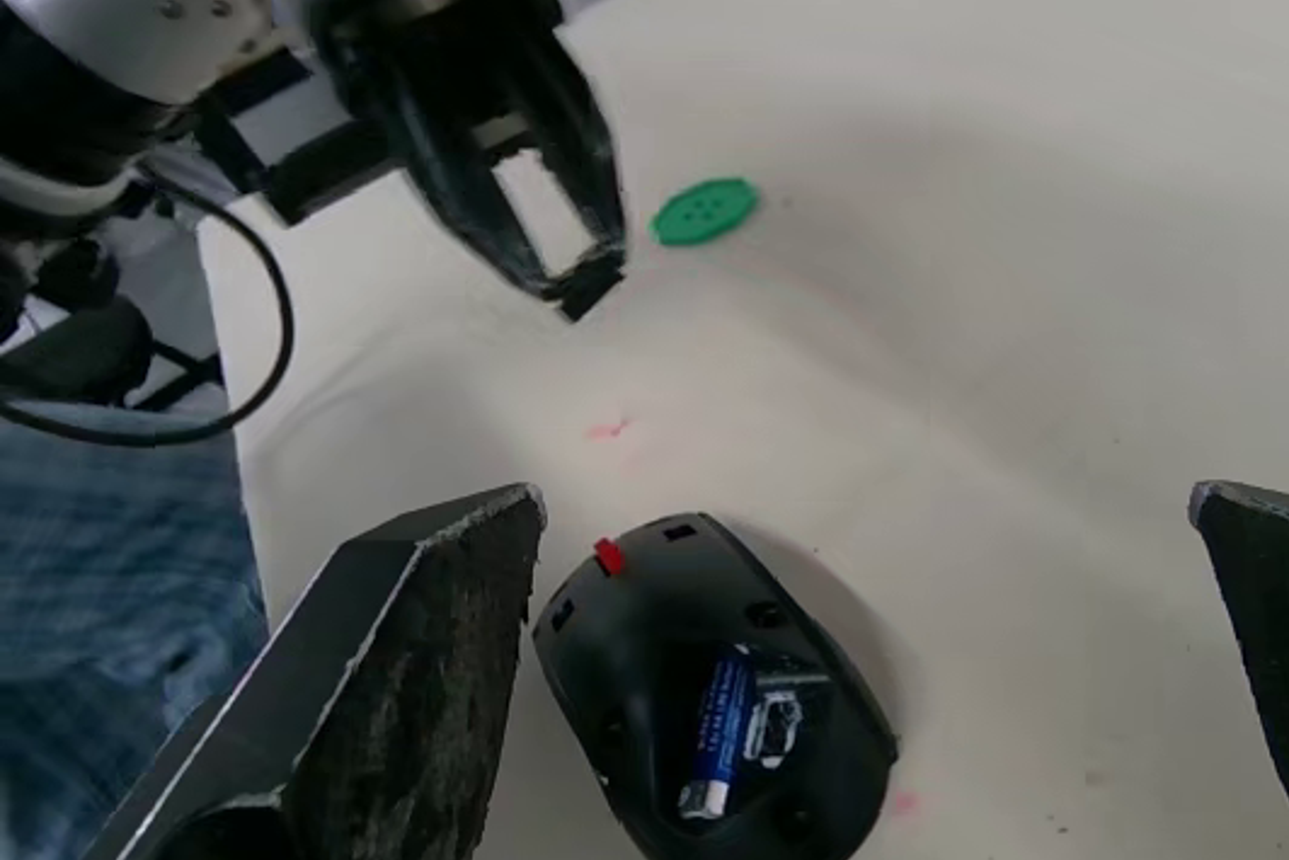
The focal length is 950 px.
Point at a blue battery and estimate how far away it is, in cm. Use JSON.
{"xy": [723, 706], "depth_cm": 19.9}
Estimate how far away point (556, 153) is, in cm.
18.9
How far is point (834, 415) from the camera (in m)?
0.290
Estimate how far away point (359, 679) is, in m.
0.062
